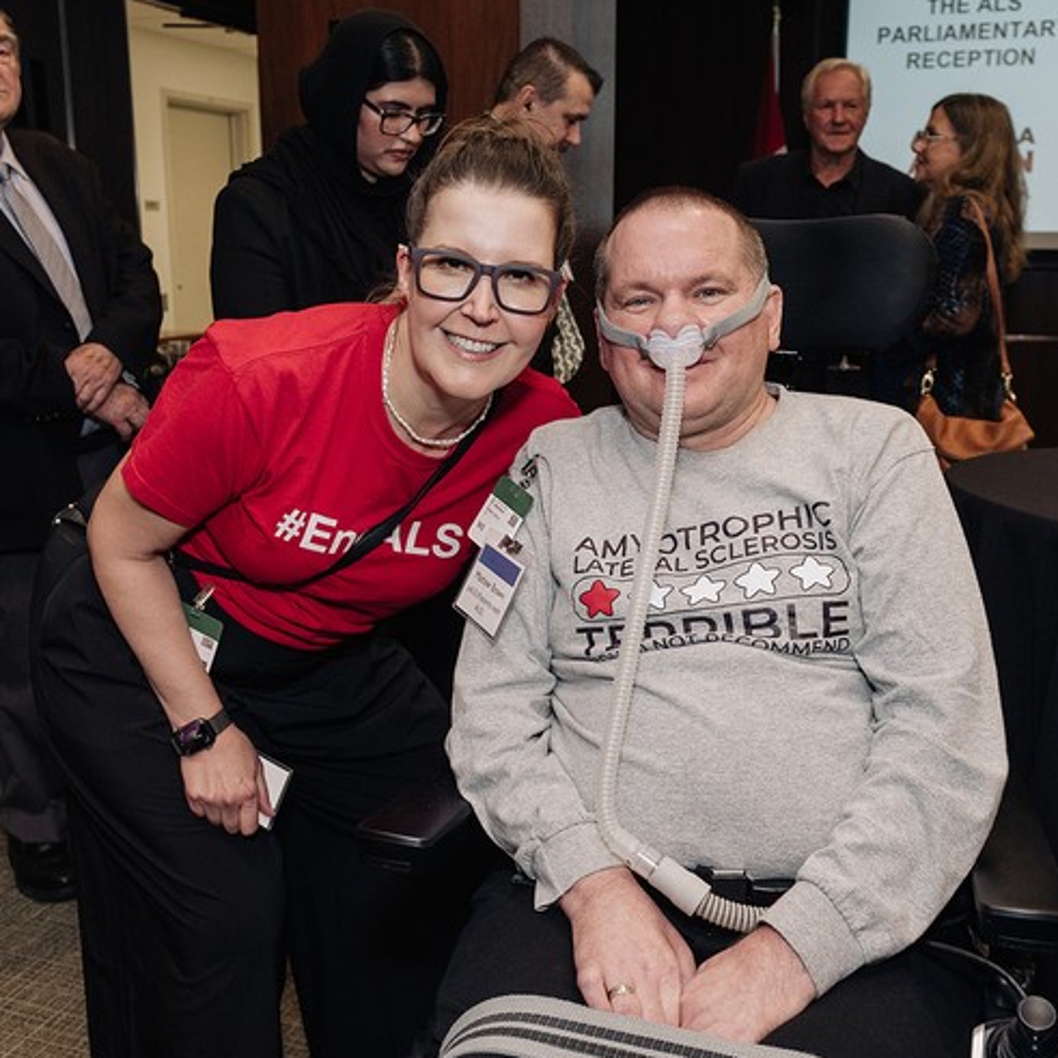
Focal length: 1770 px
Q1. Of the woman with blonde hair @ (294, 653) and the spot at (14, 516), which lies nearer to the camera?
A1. The woman with blonde hair @ (294, 653)

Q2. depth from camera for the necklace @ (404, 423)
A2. 5.5 ft

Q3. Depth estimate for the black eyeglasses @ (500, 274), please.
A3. 5.2 ft

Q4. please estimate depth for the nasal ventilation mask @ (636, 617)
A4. 5.1 ft

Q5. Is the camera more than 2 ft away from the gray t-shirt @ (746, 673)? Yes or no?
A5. Yes

